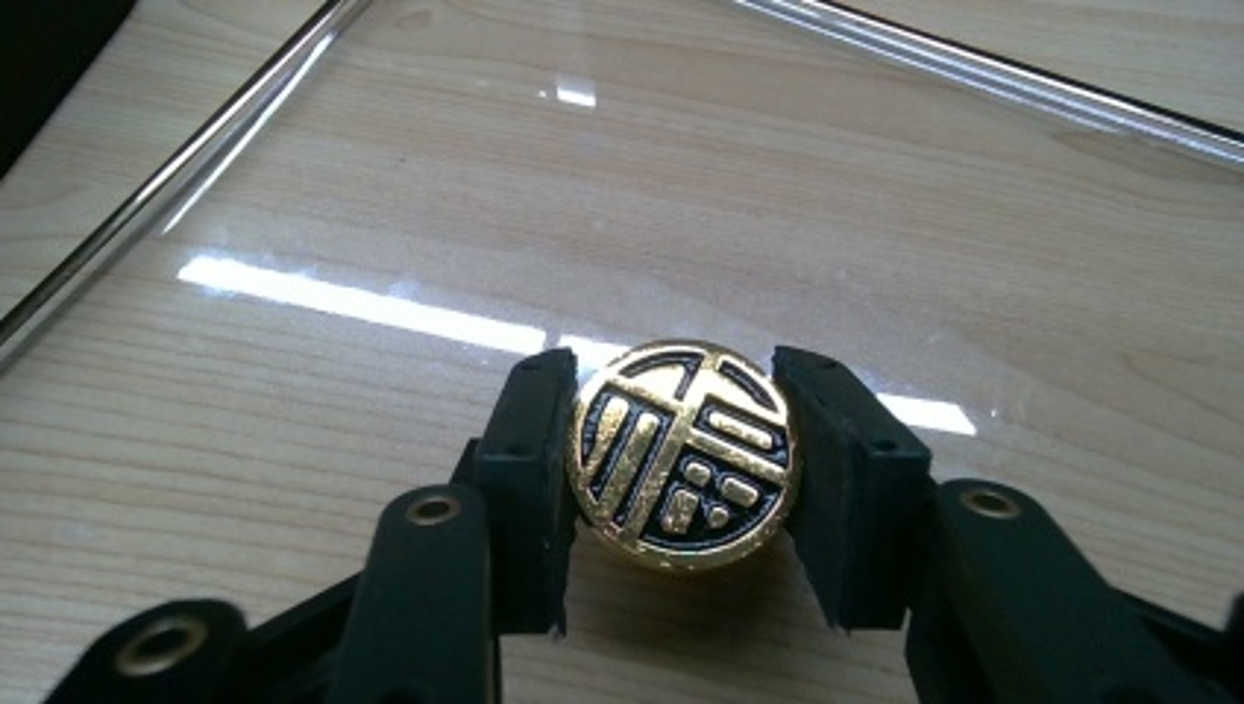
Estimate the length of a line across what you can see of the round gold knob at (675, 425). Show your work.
Physical size ≈ 2.9 cm
Opposite edges: (660, 345), (704, 567)
Size in the image = √((704 - 660)² + (567 - 345)²) = 226 px
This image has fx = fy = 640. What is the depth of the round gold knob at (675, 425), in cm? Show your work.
Distance = focal length · physical size / size in the image = 640 · 2.9 / 226 = 8.2 cm
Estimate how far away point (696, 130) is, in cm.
14.8
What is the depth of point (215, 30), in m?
0.159
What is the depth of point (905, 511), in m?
0.070
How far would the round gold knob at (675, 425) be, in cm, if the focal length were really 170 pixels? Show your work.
Distance = focal length · physical size / size in the image = 170 · 2.9 / 226 = 2.2 cm
